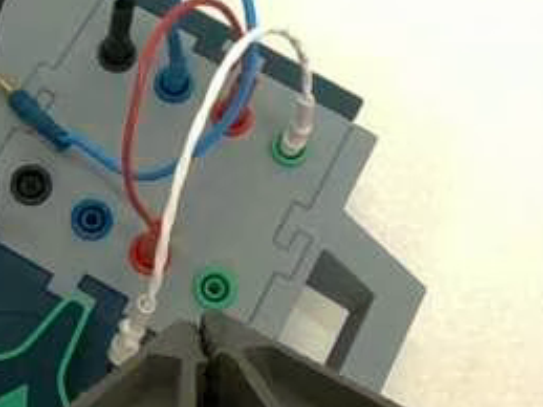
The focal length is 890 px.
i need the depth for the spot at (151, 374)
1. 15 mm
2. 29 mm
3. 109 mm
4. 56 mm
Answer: 3. 109 mm
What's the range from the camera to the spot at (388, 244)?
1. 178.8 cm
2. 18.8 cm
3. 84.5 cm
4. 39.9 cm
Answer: 4. 39.9 cm
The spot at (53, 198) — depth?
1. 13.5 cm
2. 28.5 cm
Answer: 2. 28.5 cm
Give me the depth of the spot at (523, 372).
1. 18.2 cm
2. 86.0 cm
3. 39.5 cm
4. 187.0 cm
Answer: 3. 39.5 cm
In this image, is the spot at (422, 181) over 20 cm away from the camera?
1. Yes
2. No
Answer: 1. Yes
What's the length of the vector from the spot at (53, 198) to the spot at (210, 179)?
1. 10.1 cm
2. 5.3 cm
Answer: 2. 5.3 cm
